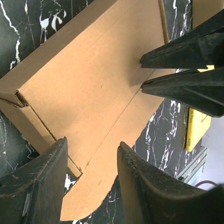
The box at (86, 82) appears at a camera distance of 17 centimeters.
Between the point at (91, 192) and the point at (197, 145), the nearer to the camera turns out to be the point at (91, 192).
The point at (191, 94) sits 21 centimeters from the camera.
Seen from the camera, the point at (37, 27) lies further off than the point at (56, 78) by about 4 centimeters.
